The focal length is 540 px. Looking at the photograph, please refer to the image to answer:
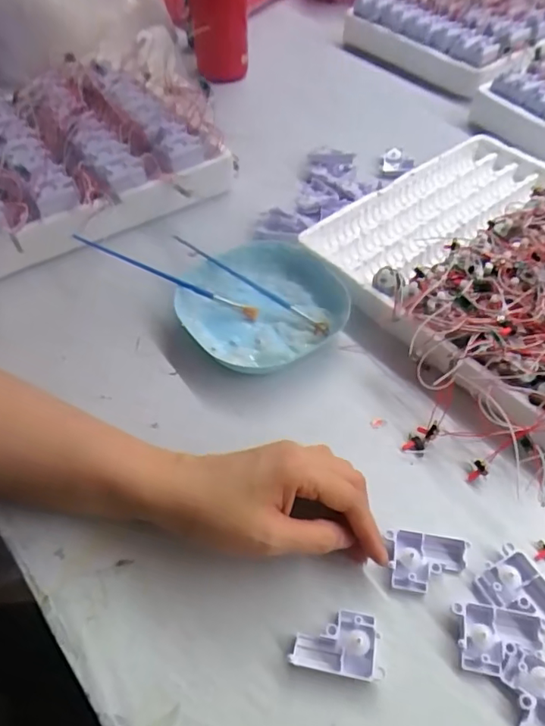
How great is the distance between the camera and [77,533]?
13.76 inches

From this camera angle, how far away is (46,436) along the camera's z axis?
34.2cm

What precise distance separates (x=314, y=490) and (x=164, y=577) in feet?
0.36

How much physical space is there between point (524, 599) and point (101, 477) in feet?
0.87

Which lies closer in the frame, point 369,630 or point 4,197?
point 369,630

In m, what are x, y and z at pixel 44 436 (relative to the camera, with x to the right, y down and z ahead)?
(-0.144, 0.046, 0.342)

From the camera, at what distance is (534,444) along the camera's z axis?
37.1 cm

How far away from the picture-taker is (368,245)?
51.5cm

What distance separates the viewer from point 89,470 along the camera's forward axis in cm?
33.2

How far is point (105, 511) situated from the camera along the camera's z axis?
0.34 meters

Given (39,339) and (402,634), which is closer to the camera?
(402,634)

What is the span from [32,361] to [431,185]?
434mm

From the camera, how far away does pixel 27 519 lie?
35.3cm

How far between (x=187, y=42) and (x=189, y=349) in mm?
577

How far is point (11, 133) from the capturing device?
54.0 centimetres

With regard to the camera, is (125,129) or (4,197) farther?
(125,129)

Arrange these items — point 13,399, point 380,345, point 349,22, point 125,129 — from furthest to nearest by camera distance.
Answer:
point 349,22
point 125,129
point 380,345
point 13,399

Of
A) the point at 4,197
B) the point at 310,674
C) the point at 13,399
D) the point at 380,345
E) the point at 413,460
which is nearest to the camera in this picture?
the point at 310,674

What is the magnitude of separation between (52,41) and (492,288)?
594mm

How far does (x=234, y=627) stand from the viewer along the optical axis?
12.37 inches

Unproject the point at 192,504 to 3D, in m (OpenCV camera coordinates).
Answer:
(-0.047, 0.082, 0.314)

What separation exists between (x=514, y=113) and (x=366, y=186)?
238 mm

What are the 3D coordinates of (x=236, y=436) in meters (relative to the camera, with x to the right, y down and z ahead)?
(-0.028, 0.057, 0.414)
